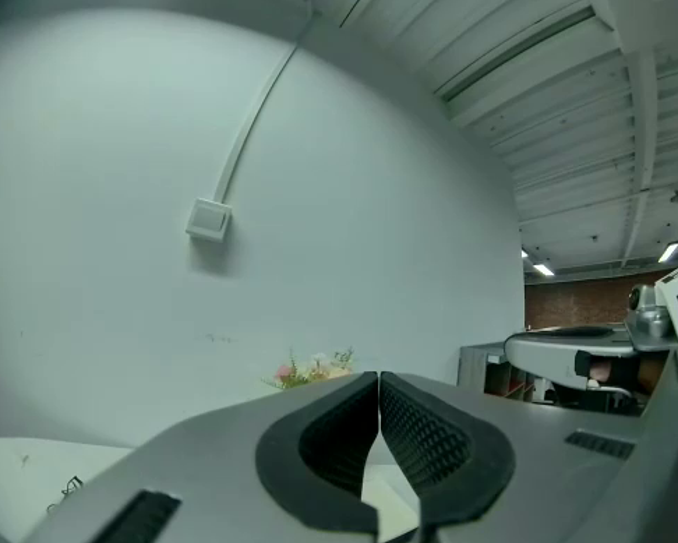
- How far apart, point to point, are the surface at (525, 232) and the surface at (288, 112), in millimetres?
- 3517 millimetres.
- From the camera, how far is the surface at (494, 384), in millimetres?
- 842 millimetres.
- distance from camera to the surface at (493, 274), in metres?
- 1.047 metres.
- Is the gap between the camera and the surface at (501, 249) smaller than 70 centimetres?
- No.
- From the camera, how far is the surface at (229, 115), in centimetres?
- 52.0 centimetres.
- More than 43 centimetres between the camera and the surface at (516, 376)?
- Yes.
